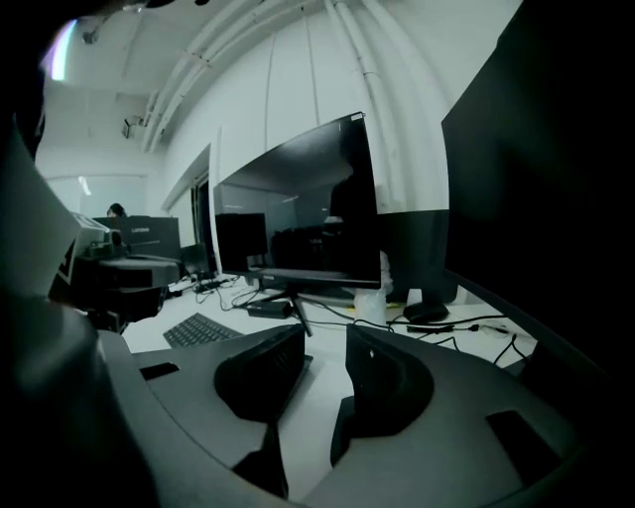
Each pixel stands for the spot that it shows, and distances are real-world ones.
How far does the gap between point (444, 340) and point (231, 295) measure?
734mm

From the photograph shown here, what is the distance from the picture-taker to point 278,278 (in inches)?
16.07

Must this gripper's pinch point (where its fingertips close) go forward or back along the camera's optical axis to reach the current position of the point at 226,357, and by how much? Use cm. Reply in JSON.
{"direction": "back", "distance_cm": 6.5}

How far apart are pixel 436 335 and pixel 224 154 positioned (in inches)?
52.94

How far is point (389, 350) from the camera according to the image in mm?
64

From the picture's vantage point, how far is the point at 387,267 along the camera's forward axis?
0.337 m

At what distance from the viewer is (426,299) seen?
1.117 feet

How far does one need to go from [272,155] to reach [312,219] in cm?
22.2

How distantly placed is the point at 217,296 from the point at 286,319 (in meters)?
0.428

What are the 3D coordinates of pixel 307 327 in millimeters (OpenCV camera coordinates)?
(-41, 178, 335)

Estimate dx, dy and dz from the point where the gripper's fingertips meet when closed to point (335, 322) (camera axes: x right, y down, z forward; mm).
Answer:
(36, 120, 246)

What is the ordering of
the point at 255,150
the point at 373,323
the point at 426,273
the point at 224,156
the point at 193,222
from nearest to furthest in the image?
the point at 373,323 < the point at 426,273 < the point at 255,150 < the point at 224,156 < the point at 193,222

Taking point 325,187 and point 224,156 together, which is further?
point 224,156

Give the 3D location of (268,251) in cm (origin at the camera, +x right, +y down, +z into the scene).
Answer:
(-15.8, -0.6, 41.0)

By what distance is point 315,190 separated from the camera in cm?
31.1

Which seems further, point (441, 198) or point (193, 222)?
point (193, 222)

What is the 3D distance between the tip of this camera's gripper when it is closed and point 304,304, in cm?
37.7

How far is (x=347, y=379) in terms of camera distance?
19.3 cm

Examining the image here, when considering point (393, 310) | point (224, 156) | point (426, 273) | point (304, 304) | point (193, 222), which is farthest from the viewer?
point (193, 222)

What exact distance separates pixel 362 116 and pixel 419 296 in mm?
436

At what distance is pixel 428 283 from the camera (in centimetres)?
33.3

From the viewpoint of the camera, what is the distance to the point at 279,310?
38.8cm

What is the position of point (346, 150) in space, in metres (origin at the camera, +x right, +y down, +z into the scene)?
(0.045, -0.207, 0.263)

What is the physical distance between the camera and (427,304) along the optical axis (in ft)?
1.053

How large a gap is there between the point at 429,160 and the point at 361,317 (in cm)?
48.7

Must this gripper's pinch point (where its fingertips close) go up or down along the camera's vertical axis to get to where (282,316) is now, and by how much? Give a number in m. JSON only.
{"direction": "down", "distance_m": 0.119}

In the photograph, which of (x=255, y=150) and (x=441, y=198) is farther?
(x=255, y=150)
